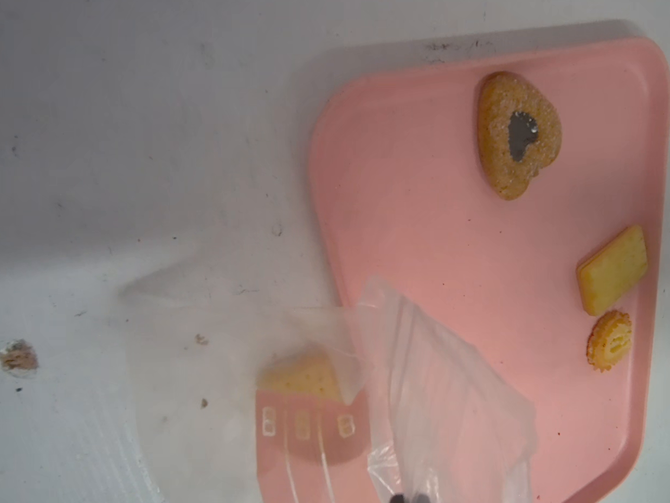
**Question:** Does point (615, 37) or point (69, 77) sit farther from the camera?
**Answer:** The more distant is point (615, 37).

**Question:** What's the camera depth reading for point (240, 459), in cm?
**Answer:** It's 16.7 cm away.

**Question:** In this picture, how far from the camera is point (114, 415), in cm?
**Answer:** Somewhere near 15.5 cm.

